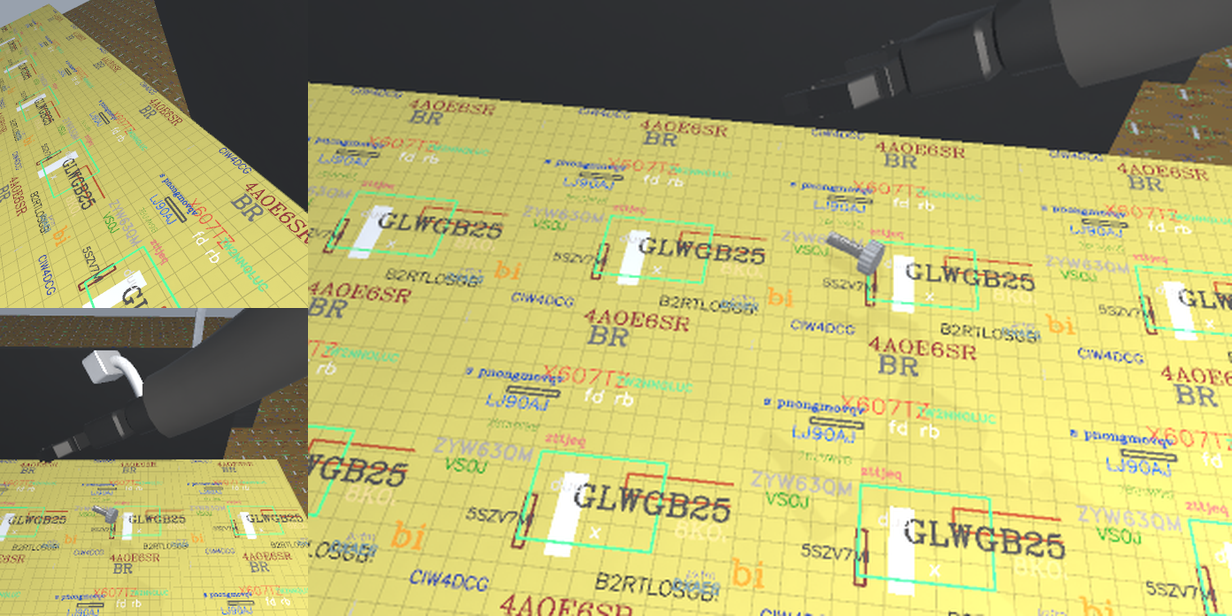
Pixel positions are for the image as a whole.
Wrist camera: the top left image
Input: what is distance of the spot at pixel (160,4) to the camera
[inches]
Output: 51.2 inches.
Input: The spot at pixel (270,140) — depth, in inches?
Output: 43.6 inches.
Input: In this picture, how far from the camera is the spot at pixel (151,168), in inches?
Output: 16.7 inches.
